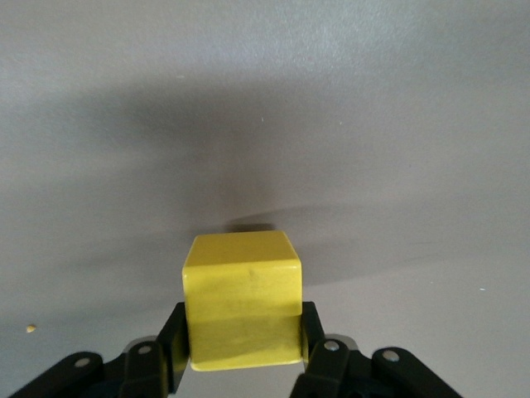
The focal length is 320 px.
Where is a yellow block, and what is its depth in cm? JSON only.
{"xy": [242, 277], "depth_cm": 12.9}
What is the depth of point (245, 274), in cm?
12.9
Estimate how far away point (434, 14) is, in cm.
15.3
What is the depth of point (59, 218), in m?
0.190
